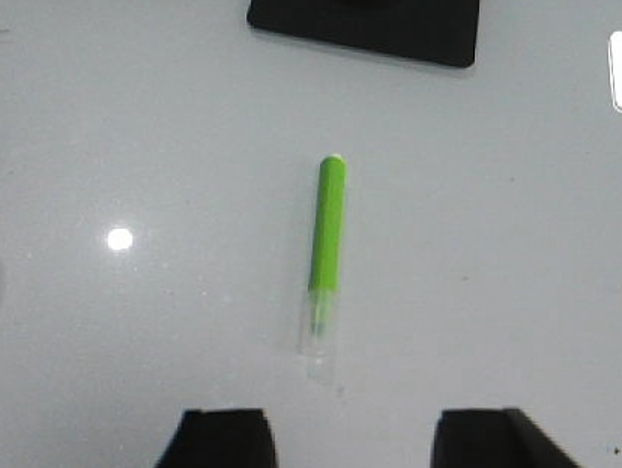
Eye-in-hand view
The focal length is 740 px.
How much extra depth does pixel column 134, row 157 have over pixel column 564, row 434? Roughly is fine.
7 cm
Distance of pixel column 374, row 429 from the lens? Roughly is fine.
38 cm
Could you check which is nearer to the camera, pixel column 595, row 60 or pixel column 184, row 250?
pixel column 184, row 250
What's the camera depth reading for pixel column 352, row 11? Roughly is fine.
54 cm
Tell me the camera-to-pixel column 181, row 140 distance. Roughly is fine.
47 cm
